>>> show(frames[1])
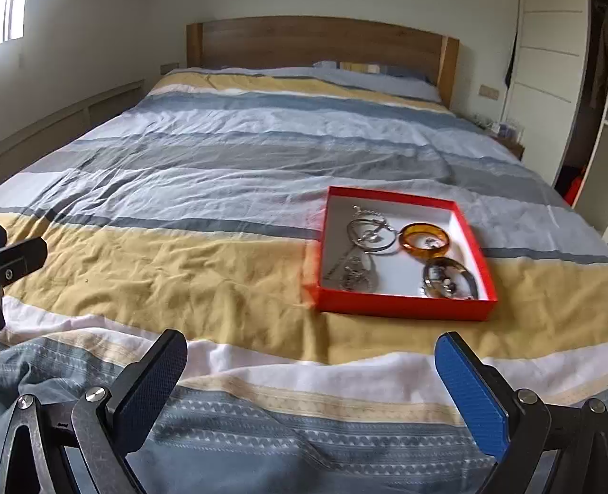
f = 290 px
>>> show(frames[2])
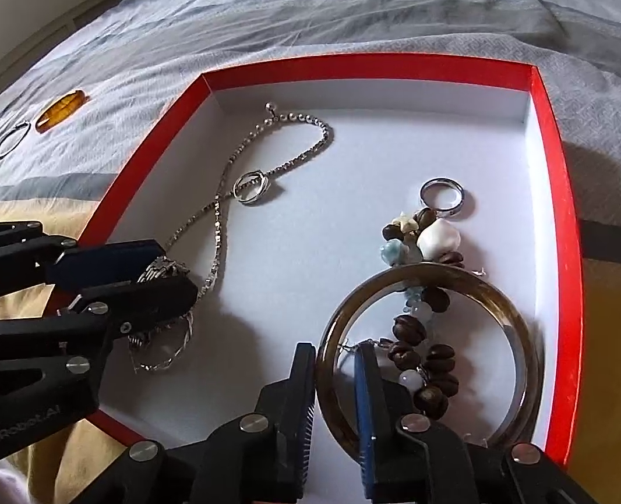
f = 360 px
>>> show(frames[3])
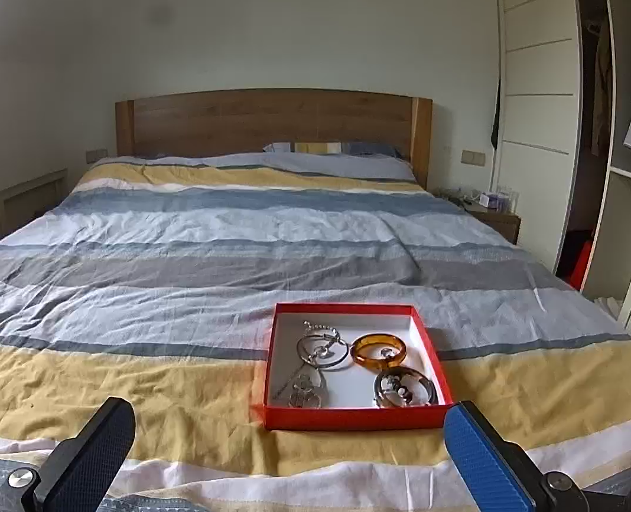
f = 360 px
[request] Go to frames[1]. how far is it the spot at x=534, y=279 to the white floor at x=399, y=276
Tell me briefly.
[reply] Around 22.1 cm.
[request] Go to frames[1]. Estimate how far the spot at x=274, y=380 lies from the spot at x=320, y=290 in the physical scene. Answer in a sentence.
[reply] I get 9.9 cm.
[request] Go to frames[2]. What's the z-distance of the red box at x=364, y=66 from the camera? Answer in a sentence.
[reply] The camera is 18.0 cm from the red box at x=364, y=66.
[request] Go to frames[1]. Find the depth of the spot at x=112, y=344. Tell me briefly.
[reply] 21.6 cm.
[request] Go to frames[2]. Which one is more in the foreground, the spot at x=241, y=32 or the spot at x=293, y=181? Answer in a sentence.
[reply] The spot at x=293, y=181 is the nearer one.
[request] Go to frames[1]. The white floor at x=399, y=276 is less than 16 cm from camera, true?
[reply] no
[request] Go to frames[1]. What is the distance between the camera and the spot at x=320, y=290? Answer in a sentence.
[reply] It's about 28.3 cm away.
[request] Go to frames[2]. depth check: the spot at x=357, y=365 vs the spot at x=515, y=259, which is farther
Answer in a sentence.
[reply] That would be the spot at x=515, y=259.
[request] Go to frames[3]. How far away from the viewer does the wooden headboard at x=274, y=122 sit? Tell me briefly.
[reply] 194.3 cm.
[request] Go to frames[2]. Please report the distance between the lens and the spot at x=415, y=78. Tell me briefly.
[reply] About 17.4 cm from the camera.
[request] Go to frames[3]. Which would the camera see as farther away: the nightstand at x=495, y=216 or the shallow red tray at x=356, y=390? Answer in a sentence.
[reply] The nightstand is deeper.
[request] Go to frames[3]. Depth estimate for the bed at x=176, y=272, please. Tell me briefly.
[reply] Roughly 68.0 cm.
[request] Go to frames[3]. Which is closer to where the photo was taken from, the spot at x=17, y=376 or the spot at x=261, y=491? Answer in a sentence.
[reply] It looks like the spot at x=261, y=491 is nearer.
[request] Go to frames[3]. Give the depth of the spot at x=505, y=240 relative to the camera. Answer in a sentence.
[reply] I'd say 96.9 cm.
